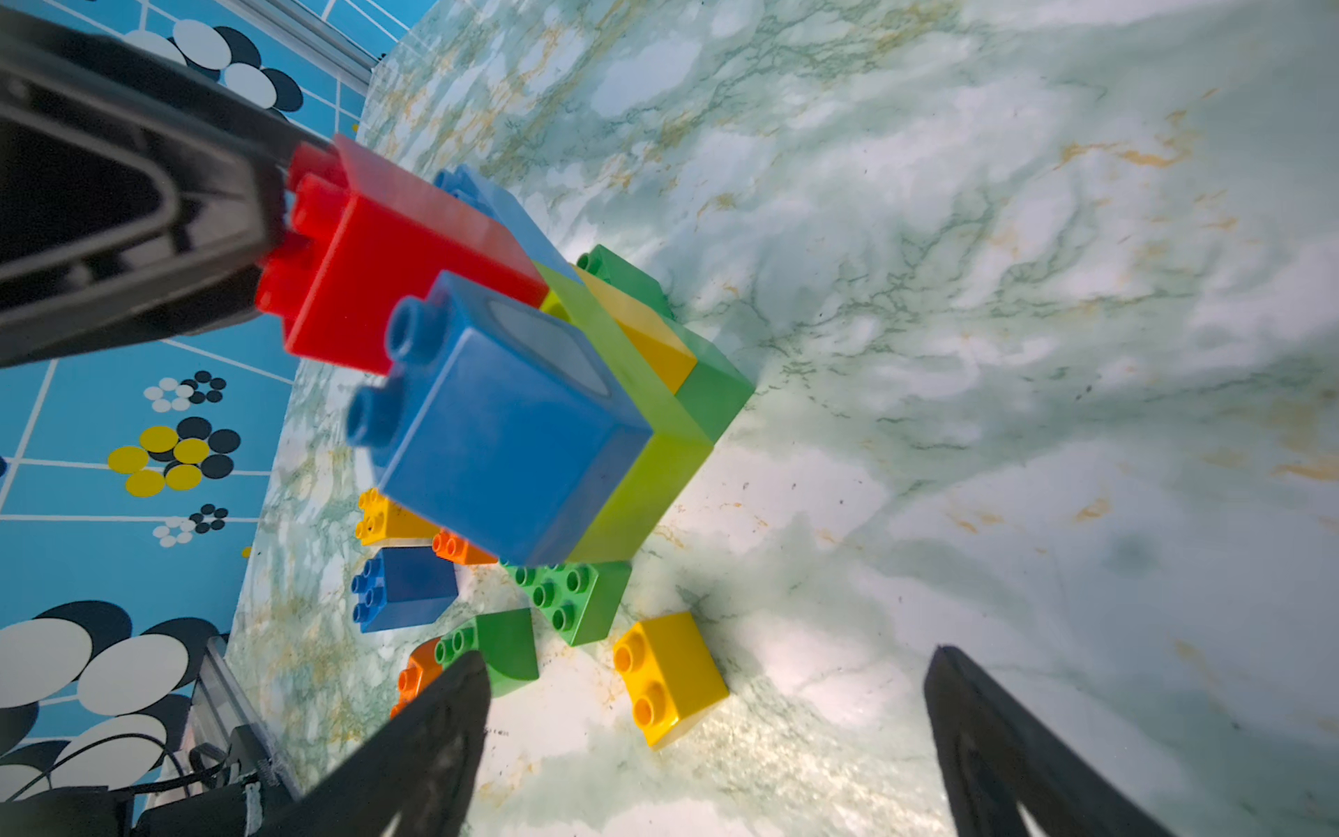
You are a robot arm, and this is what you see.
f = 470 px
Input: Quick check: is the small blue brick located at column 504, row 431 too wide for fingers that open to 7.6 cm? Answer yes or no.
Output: no
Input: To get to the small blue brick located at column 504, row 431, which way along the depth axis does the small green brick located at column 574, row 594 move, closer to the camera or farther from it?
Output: closer
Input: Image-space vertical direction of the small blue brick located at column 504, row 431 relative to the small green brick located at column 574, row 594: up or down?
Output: up
